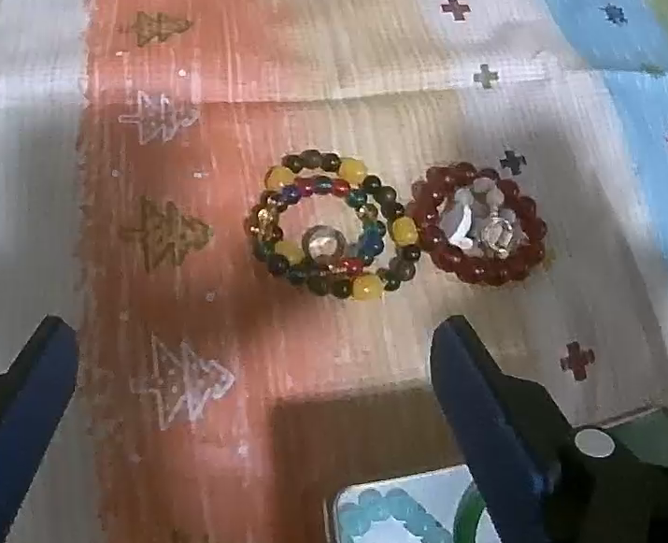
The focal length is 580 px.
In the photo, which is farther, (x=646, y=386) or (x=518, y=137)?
(x=518, y=137)

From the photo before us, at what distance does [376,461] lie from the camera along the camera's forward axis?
0.24 meters

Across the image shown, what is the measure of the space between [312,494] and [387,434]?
0.137 feet

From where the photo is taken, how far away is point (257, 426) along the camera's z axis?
0.23 meters

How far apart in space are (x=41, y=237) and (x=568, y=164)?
28.7 cm

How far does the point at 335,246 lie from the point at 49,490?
16.9cm

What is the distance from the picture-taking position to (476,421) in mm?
103

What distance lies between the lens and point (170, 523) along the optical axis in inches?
8.20

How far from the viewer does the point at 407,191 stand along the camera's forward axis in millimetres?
292

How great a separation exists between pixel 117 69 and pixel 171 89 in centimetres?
3.4

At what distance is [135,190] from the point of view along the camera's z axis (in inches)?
10.21

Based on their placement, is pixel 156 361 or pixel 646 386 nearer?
pixel 156 361

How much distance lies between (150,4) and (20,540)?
29.7cm

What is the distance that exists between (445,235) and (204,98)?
14.4 cm

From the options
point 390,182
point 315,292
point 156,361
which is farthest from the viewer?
point 390,182

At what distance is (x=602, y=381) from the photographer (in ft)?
0.89

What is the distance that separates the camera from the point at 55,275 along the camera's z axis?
0.24 meters

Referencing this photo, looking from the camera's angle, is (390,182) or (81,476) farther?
(390,182)

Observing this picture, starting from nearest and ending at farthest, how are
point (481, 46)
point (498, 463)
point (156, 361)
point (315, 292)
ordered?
point (498, 463)
point (156, 361)
point (315, 292)
point (481, 46)

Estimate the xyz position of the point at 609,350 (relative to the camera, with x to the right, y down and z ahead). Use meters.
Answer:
(0.145, 0.045, 0.276)

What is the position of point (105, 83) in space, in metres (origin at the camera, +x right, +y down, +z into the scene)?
(-0.121, -0.098, 0.276)

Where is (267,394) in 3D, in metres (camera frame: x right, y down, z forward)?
(-0.027, 0.053, 0.239)

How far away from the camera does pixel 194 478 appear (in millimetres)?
218
